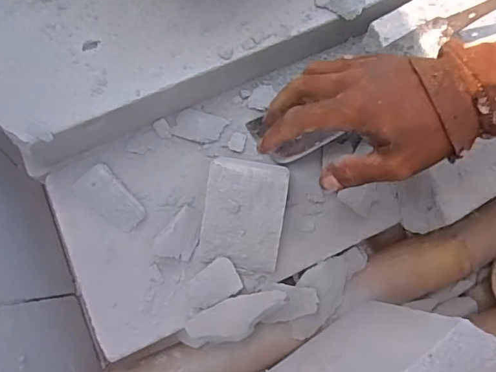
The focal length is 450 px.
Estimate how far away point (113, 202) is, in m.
0.45
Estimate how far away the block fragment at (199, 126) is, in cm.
47.9
